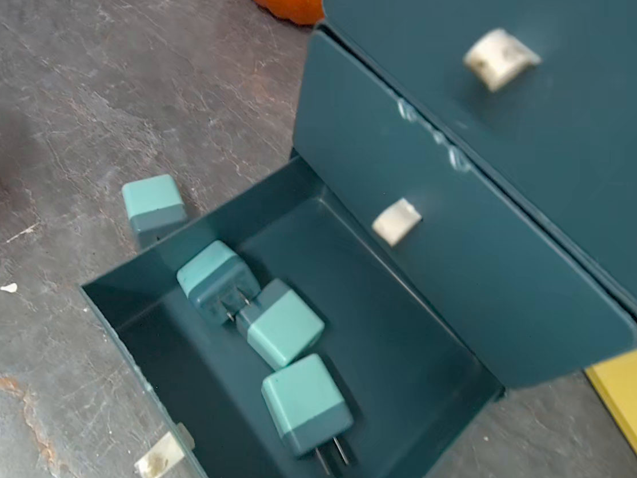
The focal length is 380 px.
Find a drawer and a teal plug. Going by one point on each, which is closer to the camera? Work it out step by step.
Drawer: at (521, 302), depth ≈ 16.1 cm
Teal plug: at (281, 326), depth ≈ 24.5 cm
Comparison: 16.1 < 24.5
Closer to the camera: drawer
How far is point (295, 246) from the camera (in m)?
0.303
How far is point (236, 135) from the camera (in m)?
0.360
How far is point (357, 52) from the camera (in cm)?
17.9
